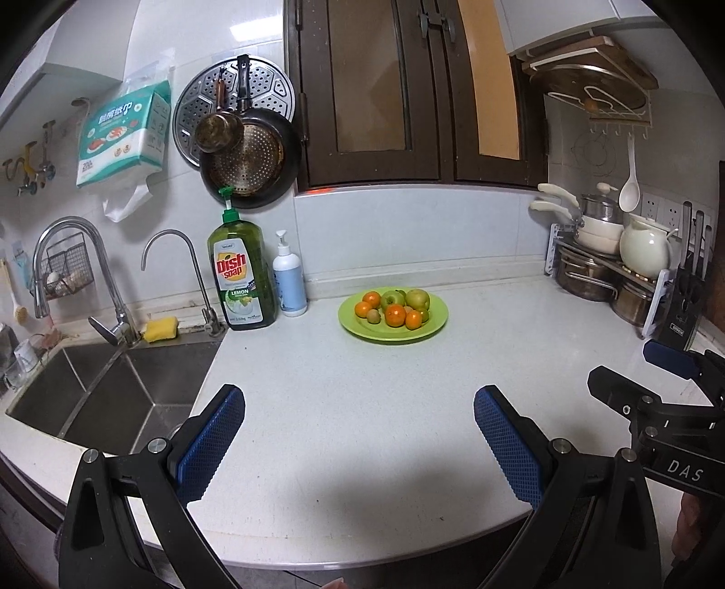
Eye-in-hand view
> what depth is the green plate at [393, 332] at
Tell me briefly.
Somewhere near 51.1 cm.
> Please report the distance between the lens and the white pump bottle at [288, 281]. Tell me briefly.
Close to 55.9 cm.
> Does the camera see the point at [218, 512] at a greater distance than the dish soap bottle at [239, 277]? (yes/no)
No.
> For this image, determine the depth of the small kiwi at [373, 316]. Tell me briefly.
Roughly 53.0 cm.
